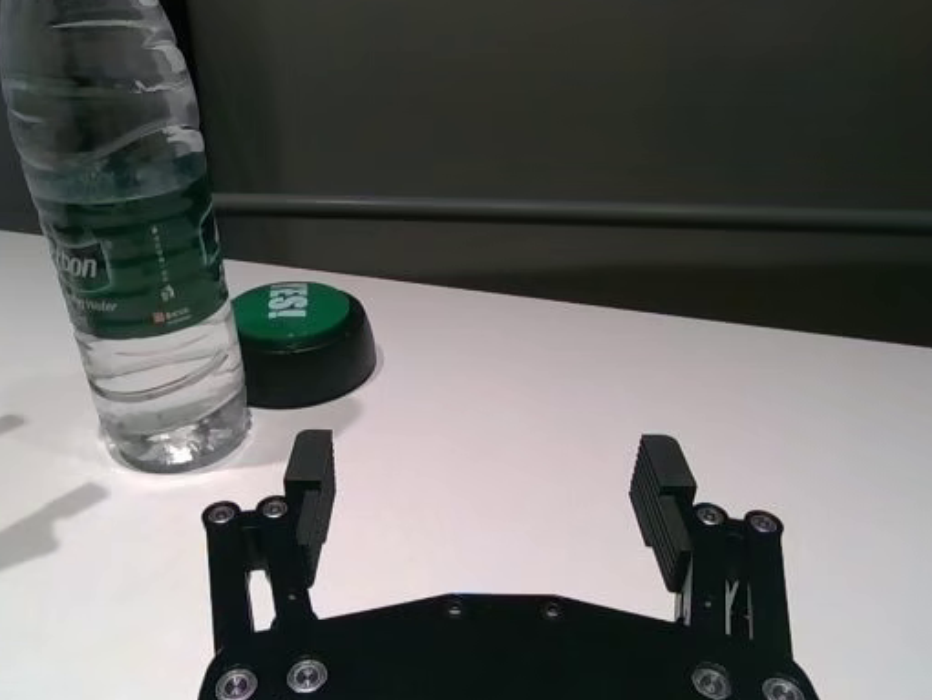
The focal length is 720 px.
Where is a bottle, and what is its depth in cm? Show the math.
Location: (97, 90)
Edges: (37, 207), (206, 173)
Size in pixels = √((206 − 37)² + (207 − 173)²) = 172 px
Actual size ≈ 5.8 cm
Distance = focal length × actual size / size in pixels = 720 × 5.8 / 172 = 24.3 cm
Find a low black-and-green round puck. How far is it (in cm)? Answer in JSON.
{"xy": [306, 333], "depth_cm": 34.5}
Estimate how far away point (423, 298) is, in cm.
45.4
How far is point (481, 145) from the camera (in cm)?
86.7
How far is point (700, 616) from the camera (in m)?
0.12
